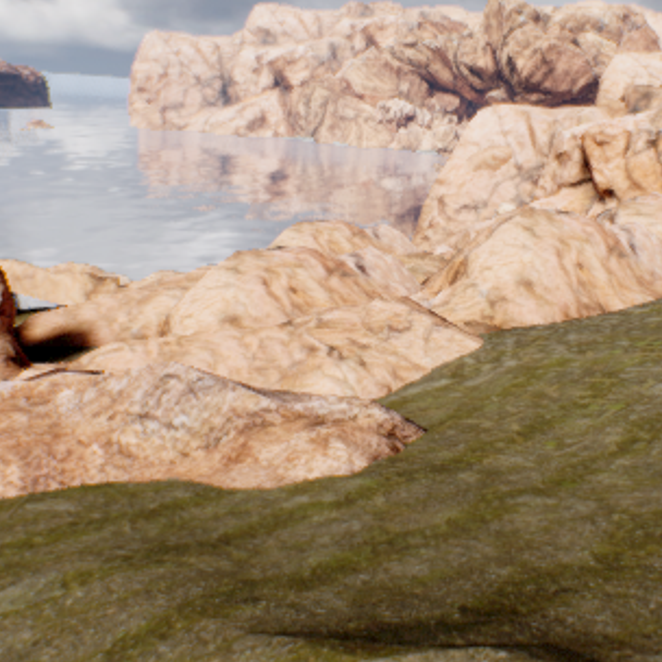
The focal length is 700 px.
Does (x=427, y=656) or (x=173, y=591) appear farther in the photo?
(x=173, y=591)

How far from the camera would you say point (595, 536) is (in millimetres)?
11457

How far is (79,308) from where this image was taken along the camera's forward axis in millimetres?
49420

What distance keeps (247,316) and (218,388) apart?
1331cm

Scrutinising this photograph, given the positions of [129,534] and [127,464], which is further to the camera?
[127,464]

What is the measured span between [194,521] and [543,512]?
23.4 feet

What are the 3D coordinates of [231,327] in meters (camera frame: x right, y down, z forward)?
(-4.37, -0.33, 33.64)

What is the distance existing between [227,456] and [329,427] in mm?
2744

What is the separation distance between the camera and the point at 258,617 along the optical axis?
30.7 feet

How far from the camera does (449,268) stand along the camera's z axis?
3869 centimetres

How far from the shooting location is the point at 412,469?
1739cm

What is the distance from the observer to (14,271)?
62957 mm

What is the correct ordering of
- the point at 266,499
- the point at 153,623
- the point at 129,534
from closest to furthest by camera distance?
the point at 153,623 < the point at 129,534 < the point at 266,499

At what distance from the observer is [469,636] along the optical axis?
7.45 metres

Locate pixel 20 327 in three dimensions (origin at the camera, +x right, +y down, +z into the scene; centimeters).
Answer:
(-1963, -55, 4859)

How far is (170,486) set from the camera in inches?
721

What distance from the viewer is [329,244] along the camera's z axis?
60492 mm

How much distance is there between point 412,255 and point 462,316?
93.2 ft

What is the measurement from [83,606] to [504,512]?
719cm

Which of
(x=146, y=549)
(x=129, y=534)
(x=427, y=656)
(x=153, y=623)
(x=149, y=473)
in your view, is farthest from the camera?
(x=149, y=473)

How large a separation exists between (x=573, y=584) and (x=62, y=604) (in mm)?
7434

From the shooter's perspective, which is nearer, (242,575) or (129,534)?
(242,575)

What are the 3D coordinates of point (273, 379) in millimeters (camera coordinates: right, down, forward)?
(-1947, 1687, 26816)
